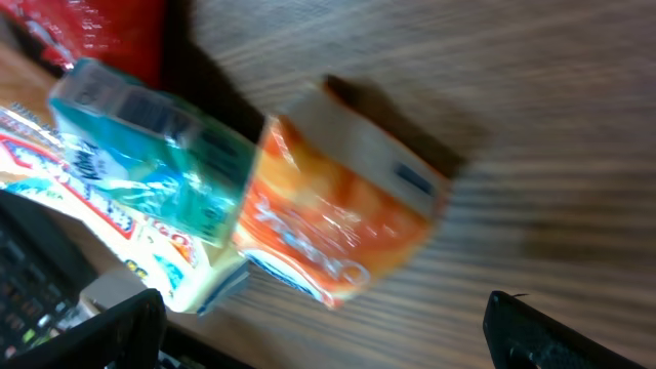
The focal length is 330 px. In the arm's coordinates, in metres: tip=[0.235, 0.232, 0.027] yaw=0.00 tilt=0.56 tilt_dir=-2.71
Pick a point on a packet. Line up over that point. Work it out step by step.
Packet: at (342, 208)
Going straight down, the gripper lands at: (343, 275)
Gap right in the picture ≈ -0.002 m
Gap up in the picture ≈ 0.027 m
Picture right, in the arm's axes = (cos(yaw), sin(yaw)) = (cos(0.00), sin(0.00)) = (1.000, 0.000)
Picture up, in the arm's axes = (-sin(yaw), cos(yaw)) = (0.000, 1.000)
Move = gap right * picture right + gap up * picture up = -0.002 * (1.000, 0.000) + 0.027 * (0.000, 1.000) = (-0.002, 0.027) m
New position = tip + move = (0.235, 0.232) + (-0.002, 0.027) = (0.233, 0.259) m
Distance to move = sqrt((-0.002)^2 + 0.027^2) = 0.027 m
Lined up already (within 0.02 m)? 0.027 >= 0.02, so no
